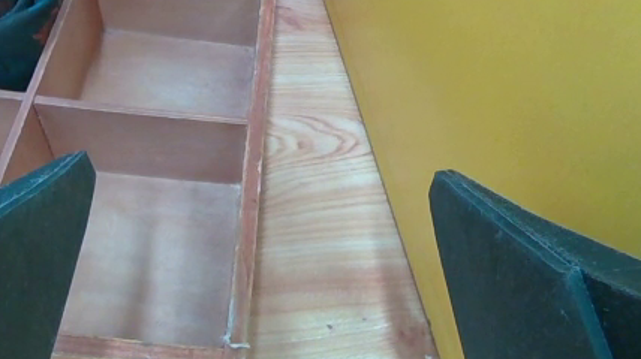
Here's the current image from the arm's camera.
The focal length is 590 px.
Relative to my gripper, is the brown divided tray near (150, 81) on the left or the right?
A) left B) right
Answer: A)
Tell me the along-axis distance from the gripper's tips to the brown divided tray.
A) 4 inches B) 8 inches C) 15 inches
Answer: A)
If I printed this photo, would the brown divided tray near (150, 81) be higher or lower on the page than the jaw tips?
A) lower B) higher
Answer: B)
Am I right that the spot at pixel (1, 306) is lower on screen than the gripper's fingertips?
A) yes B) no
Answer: A)
